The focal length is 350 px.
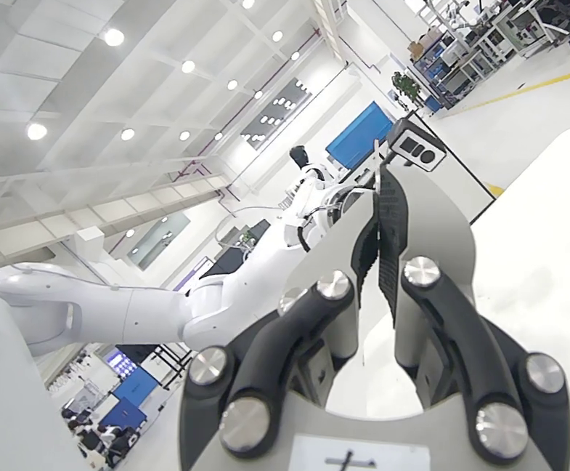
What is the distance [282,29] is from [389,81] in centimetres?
206.7

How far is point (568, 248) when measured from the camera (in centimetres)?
36.3

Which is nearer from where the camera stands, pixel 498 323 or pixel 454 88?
pixel 498 323

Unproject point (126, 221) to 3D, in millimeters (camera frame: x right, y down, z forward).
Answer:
(-2423, -257, 5989)

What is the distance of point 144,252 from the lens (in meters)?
6.46

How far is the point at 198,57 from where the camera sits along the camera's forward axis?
16.253ft

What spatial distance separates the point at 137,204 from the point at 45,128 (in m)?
2.12

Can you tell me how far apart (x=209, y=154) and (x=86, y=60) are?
9.339 feet

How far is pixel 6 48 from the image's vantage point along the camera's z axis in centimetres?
317.7

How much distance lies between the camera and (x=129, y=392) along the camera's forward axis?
5.46m

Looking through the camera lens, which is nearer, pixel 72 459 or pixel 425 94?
pixel 72 459

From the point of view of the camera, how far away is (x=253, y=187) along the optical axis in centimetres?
623.3

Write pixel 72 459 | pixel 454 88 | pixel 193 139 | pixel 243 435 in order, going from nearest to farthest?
pixel 243 435, pixel 72 459, pixel 454 88, pixel 193 139

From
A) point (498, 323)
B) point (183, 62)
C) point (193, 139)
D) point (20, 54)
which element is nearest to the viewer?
point (498, 323)

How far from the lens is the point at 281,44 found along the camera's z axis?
592.4 cm

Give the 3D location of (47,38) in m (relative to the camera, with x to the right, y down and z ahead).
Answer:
(-2.204, -1.815, 3.344)

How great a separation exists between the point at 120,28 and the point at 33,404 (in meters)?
4.41

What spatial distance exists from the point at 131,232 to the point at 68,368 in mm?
2120

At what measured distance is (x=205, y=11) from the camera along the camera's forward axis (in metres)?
4.35

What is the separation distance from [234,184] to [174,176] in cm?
127.6

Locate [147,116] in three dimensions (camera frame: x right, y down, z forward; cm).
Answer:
(-193.9, -171.1, 521.1)

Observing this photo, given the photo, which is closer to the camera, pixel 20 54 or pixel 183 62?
pixel 20 54

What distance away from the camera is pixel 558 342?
0.994ft
